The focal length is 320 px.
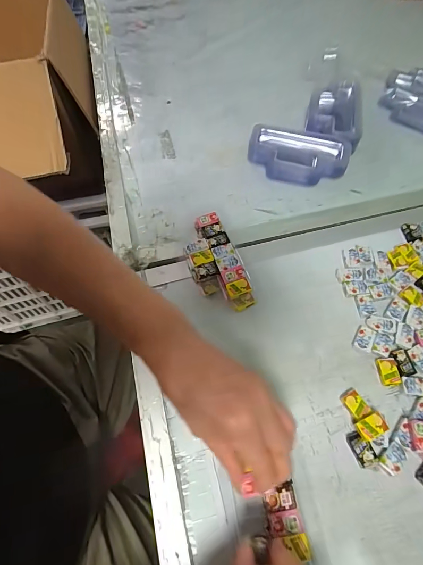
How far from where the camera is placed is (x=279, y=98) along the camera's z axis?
0.62 meters

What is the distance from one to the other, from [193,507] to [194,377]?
13.4cm

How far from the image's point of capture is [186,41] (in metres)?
0.69

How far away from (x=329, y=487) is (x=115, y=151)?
51.0cm

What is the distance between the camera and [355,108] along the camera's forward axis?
1.690 feet

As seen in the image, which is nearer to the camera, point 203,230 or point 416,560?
point 416,560

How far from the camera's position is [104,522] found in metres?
0.36

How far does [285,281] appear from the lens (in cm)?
38.3

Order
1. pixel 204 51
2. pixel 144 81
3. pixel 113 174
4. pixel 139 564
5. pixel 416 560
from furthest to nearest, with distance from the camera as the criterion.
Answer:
pixel 204 51
pixel 144 81
pixel 113 174
pixel 139 564
pixel 416 560

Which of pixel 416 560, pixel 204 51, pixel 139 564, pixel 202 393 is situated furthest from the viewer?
pixel 204 51

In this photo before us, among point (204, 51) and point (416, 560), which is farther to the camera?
point (204, 51)

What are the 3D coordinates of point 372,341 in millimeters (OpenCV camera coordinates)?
(168, 62, 334)

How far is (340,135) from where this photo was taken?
44.9 cm

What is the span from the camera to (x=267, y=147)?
1.522 feet

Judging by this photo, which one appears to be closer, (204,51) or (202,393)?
(202,393)

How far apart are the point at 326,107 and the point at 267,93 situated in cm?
14.6

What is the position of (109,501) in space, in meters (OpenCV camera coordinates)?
(-0.124, 0.264, 0.387)

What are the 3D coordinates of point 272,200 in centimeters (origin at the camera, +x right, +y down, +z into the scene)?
(8.5, -11.4, 44.5)

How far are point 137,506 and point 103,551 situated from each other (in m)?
0.07

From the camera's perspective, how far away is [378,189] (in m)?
0.46

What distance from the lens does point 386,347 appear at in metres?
0.33

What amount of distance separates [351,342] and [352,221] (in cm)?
17.3

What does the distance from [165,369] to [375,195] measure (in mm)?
391
